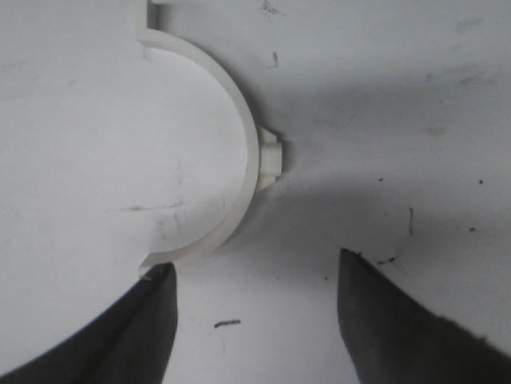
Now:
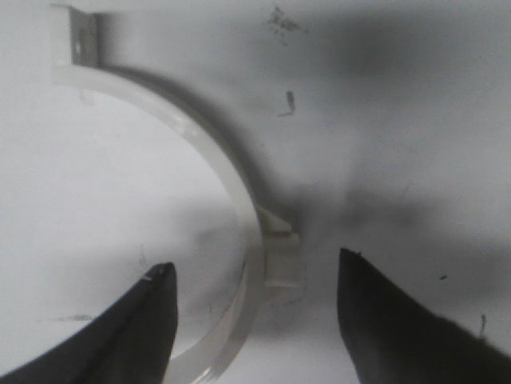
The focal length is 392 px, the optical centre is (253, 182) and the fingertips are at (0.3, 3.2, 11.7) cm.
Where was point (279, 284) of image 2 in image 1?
[269, 176]
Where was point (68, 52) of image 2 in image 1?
[145, 20]
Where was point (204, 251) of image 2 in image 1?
[221, 161]
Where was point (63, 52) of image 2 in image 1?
[142, 20]
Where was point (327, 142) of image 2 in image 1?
[299, 86]
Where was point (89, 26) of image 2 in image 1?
[153, 10]
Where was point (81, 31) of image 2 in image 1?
[150, 12]
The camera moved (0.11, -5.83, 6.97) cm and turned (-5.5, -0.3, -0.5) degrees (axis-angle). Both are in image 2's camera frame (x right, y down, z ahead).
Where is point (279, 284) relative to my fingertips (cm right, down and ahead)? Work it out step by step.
In image 1: (269, 176)
Lens distortion: small
Without the rotation = (269, 176) rotated by (5.5, 0.3, 0.5) degrees = (271, 138)
Shift in y = 138 - 284 = -146 px
Pixels from centre = 138 - 182 = -44 px
Depth = (focal length * move down - pixels from centre * move ahead) / shift = (392 * (-5.83) - (-44) * 6.97) / (-146) = (-2285.36 - (-306.68)) / (-146) = -1978.68 / (-146) = 13.6 cm
Right of the camera = (x - centre x) * depth / focal length = (279 - 253) * 13.6 / 392 = 0.9 cm
Down from the camera = (y - centre y) * depth / focal length = (284 - 182) * 13.6 / 392 = 3.5 cm
Offset = (right, down, depth) - fingertips = (0.9, 3.5, 13.6) - (0.3, 3.2, 11.7) = (0.6, 0.3, 1.9) cm
Between the fingers? no
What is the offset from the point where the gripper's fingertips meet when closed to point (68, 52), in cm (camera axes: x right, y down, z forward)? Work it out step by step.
In image 1: (145, 20)
Lens distortion: small
Without the rotation = (145, 20) rotated by (5.5, 0.3, 0.5) degrees = (144, -27)
Shift in y = -27 - 52 = -79 px
Pixels from centre = -27 - 182 = -209 px
Depth = (focal length * move down - pixels from centre * move ahead) / shift = (392 * (-5.83) - (-209) * 6.97) / (-79) = (-2285.36 - (-1456.73)) / (-79) = -828.63 / (-79) = 10.5 cm
Right of the camera = (x - centre x) * depth / focal length = (68 - 253) * 10.5 / 392 = -5.0 cm
Down from the camera = (y - centre y) * depth / focal length = (52 - 182) * 10.5 / 392 = -3.5 cm
Offset = (right, down, depth) - fingertips = (-5.0, -3.5, 10.5) - (0.3, 3.2, 11.7) = (-5.3, -6.7, -1.2) cm
Between the fingers? no
